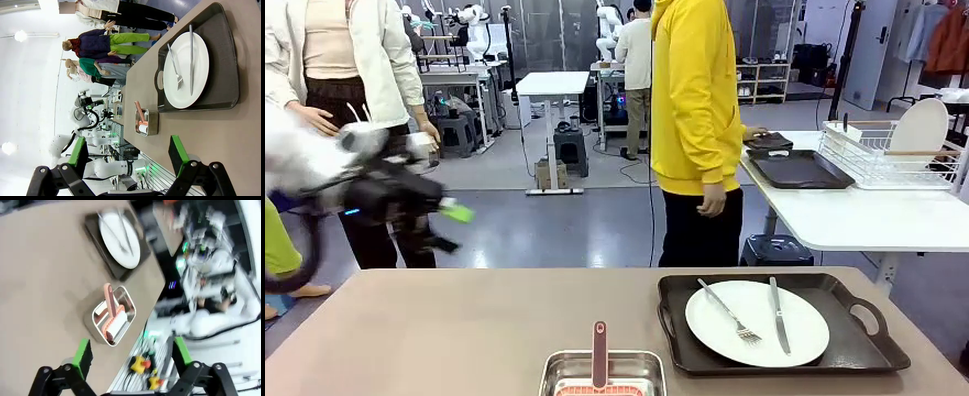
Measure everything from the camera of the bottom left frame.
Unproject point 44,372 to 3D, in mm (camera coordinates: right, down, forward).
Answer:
(-61, 51, 84)

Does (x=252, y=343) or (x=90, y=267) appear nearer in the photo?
(x=90, y=267)

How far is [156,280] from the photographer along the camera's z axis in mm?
859

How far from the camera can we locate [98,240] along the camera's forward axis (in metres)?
0.50

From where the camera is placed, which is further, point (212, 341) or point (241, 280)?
point (212, 341)

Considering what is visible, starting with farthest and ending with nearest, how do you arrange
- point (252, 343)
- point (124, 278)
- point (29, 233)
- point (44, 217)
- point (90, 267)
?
point (252, 343) → point (124, 278) → point (90, 267) → point (44, 217) → point (29, 233)

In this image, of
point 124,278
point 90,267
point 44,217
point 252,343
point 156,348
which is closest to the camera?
point 44,217

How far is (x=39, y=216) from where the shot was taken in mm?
323

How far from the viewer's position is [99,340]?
41.6 cm

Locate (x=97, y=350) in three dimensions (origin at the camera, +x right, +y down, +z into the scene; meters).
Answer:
(-0.101, 0.153, 0.427)

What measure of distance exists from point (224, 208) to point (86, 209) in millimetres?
3767

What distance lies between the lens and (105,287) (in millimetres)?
389

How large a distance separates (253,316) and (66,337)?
838 mm

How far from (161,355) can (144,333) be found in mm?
319

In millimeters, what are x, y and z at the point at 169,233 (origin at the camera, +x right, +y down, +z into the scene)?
(505, -861, 1756)

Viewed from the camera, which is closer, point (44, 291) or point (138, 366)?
point (44, 291)

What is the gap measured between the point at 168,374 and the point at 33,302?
1.07 metres

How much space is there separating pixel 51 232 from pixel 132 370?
737mm

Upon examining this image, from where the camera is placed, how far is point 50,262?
1.140ft

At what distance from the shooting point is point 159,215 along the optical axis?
5.388ft

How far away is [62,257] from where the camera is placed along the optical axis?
0.38 metres

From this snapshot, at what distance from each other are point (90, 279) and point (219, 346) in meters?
2.35

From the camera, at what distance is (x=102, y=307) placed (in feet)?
1.43
